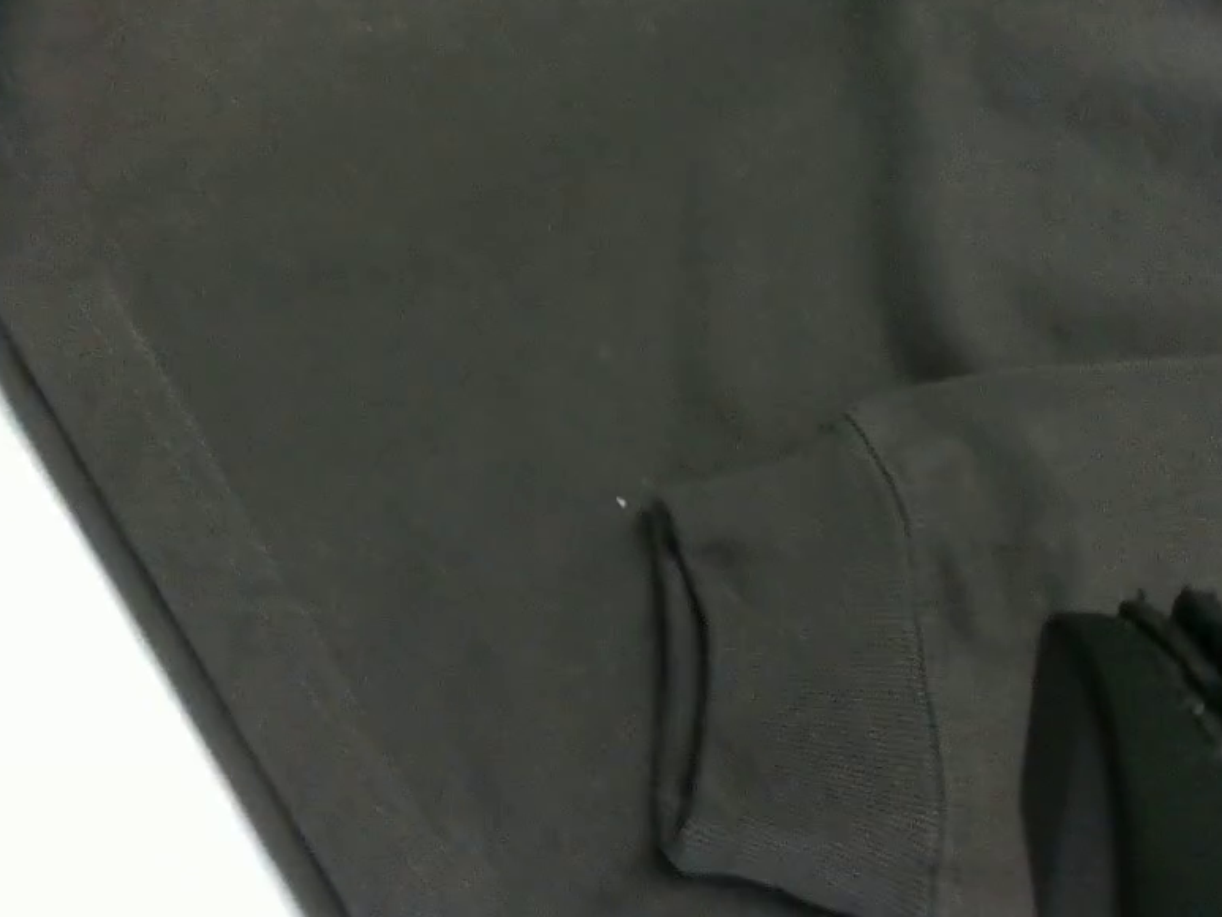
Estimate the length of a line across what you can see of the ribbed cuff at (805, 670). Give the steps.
Actual size ≈ 5.5 cm
Opposite edges: (663, 672), (922, 669)
Apparent size = √((922 - 663)² + (672 - 669)²) = 259 px
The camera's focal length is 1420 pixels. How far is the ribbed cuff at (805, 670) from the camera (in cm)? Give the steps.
Depth = focal length · actual size / apparent size = 1420 · 5.5 / 259 = 30.2 cm
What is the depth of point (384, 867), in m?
0.273
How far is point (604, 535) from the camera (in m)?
0.300
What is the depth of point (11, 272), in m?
0.291
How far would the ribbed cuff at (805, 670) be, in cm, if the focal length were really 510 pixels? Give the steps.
Depth = focal length · actual size / apparent size = 510 · 5.5 / 259 = 10.8 cm
